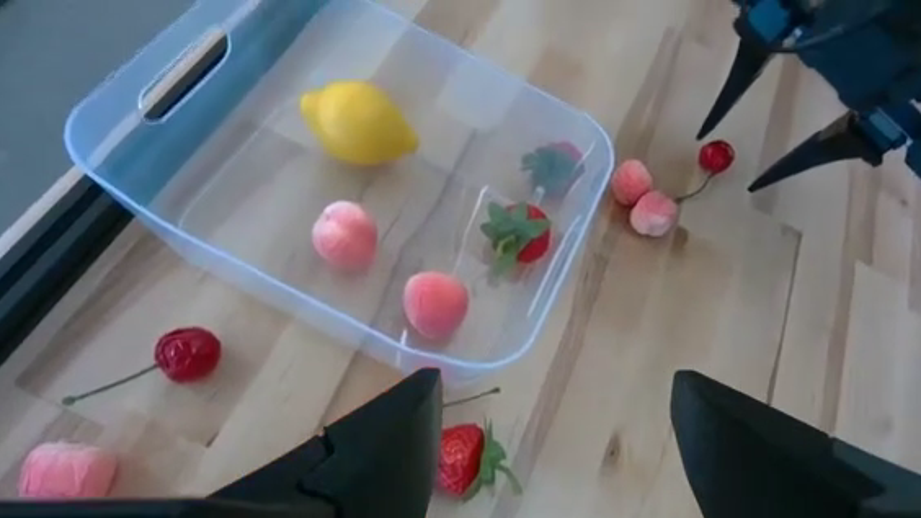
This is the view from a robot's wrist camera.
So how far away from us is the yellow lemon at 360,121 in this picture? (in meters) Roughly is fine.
It's about 0.27 meters away.
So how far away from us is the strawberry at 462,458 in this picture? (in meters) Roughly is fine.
It's about 0.23 meters away.
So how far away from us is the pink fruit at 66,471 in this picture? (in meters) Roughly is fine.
It's about 0.20 meters away.
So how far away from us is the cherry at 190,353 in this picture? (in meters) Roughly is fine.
It's about 0.23 meters away.
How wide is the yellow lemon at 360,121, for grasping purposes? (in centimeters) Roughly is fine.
It's about 5 centimeters across.
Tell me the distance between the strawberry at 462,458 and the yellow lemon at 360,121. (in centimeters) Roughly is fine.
That's roughly 18 centimeters.
